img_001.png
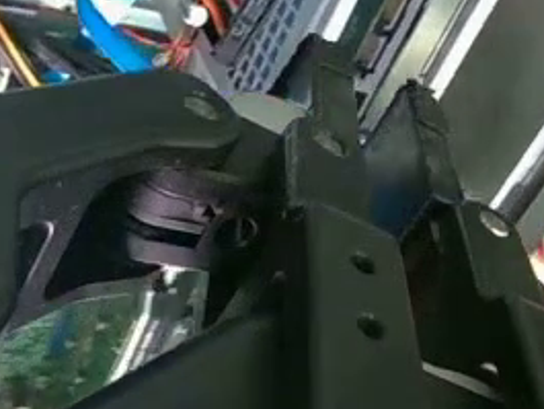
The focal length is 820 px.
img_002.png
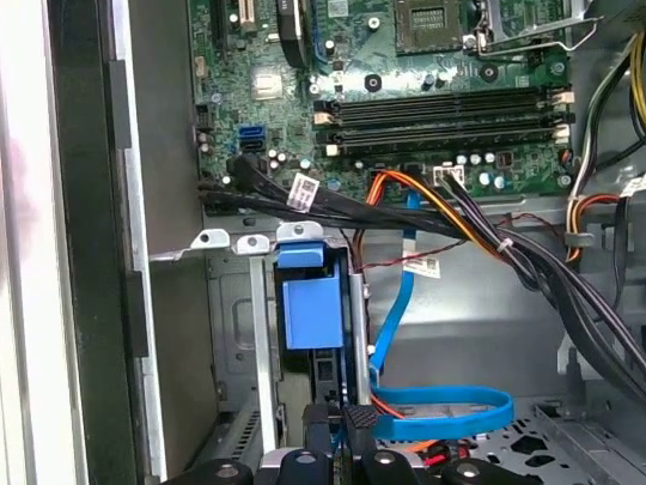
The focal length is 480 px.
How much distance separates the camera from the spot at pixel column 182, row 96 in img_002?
About 0.277 metres

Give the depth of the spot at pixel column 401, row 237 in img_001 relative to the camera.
About 0.129 metres

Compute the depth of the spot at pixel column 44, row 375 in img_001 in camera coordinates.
About 0.486 metres

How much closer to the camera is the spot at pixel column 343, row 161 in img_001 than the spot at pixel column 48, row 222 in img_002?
0.225 metres

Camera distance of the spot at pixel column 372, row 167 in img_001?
About 0.149 metres

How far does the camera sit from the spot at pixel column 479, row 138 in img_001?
About 0.295 metres

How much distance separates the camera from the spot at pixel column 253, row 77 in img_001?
About 0.263 metres

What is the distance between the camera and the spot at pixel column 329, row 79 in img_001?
About 0.141 metres

